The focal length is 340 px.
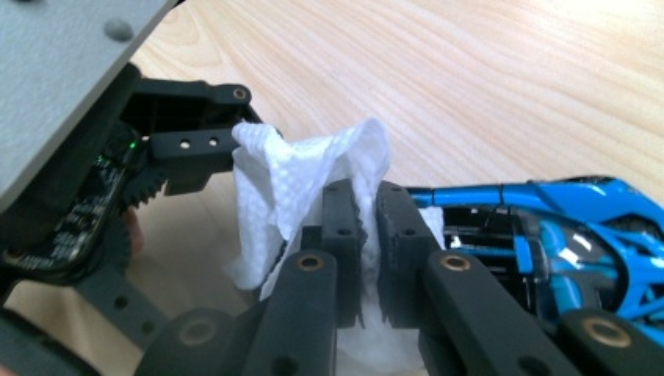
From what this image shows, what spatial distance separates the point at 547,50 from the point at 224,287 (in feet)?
0.687

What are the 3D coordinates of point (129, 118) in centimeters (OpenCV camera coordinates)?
(-7.2, -2.4, 12.0)

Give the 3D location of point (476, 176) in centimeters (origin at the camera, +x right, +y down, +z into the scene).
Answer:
(6.7, -0.5, 15.8)

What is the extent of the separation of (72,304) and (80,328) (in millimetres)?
15

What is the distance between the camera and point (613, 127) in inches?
6.08

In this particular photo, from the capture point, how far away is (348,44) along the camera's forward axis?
0.226m

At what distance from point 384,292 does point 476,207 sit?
0.058 m

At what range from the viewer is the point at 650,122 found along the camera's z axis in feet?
0.498

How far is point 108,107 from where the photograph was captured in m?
0.076

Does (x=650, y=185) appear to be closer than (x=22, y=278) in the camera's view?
No

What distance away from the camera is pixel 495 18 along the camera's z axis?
0.680 feet

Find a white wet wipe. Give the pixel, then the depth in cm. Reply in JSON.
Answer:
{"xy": [304, 184], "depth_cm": 9.5}

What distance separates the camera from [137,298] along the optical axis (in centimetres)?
9.5

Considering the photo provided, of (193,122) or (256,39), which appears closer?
(193,122)

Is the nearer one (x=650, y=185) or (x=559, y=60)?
(x=650, y=185)

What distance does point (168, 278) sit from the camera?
0.168 meters

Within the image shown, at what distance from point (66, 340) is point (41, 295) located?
35mm

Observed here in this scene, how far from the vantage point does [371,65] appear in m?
0.211
